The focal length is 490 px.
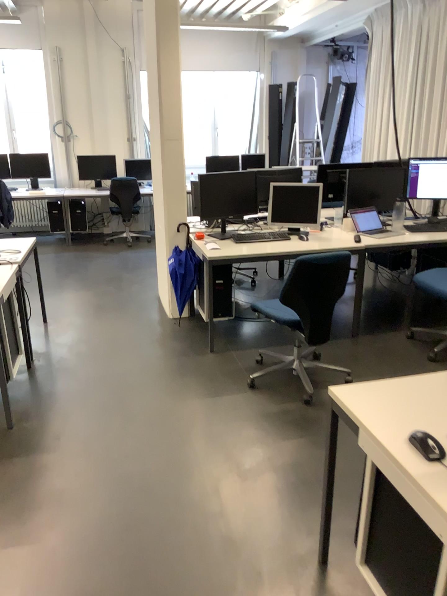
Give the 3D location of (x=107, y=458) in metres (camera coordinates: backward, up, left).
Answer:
(-2.45, -0.83, 0.57)

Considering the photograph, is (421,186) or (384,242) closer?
(384,242)

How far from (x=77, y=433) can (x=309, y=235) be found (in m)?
2.32

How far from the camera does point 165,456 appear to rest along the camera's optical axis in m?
2.47

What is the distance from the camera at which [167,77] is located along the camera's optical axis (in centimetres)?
372

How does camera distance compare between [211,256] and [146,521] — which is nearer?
[146,521]

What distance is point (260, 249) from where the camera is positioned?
11.7 feet

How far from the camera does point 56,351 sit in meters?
3.65

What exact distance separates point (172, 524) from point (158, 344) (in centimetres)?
185

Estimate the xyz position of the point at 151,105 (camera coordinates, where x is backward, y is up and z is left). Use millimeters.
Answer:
(-3797, 1434, 547)

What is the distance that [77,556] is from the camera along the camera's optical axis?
74.2 inches

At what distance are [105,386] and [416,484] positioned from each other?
2305mm

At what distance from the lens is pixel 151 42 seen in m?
3.68

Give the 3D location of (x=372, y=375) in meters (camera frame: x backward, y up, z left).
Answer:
(-3.24, -0.55, -0.98)

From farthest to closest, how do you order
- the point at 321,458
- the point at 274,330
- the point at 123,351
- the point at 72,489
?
the point at 274,330 > the point at 123,351 > the point at 321,458 > the point at 72,489

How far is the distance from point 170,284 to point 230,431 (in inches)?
70.0

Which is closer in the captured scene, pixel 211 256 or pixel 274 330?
pixel 211 256

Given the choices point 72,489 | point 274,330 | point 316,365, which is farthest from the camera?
point 274,330

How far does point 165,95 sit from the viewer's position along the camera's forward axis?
375 centimetres

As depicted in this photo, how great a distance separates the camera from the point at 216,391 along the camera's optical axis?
10.2 feet

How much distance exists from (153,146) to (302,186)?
4.04 ft

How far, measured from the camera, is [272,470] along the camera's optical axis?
2.35 metres

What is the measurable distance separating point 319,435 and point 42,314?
2703 mm
